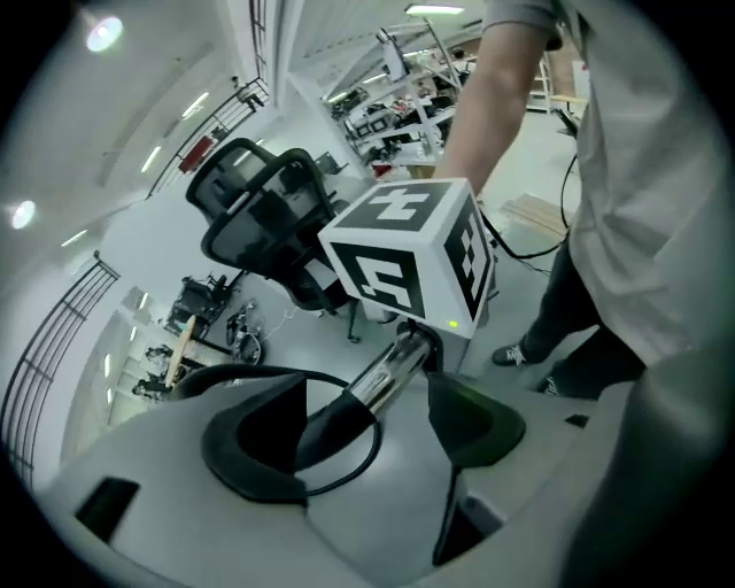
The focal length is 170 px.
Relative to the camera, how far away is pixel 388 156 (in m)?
2.109

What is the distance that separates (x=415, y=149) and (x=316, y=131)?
498.0 centimetres

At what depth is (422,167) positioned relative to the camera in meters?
1.884

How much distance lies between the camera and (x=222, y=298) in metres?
3.461

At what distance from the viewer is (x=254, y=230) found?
1.760 ft

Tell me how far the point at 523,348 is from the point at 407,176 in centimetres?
287.8

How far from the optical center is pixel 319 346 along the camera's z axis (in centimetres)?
142.0

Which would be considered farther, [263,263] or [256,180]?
[263,263]

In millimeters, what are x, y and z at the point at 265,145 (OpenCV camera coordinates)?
(-3380, -4759, 4193)

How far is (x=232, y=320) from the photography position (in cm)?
252.1

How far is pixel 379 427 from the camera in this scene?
868 millimetres

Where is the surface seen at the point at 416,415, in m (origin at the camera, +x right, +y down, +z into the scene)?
(0.259, 0.690, 0.821)

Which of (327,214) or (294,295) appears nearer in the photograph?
(327,214)

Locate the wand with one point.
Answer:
(370, 389)

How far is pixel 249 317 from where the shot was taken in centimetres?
244.2

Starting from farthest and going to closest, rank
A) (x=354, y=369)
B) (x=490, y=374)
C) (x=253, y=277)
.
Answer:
(x=253, y=277) > (x=354, y=369) > (x=490, y=374)

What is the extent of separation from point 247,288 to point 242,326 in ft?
5.178

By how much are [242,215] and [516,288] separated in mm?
1397
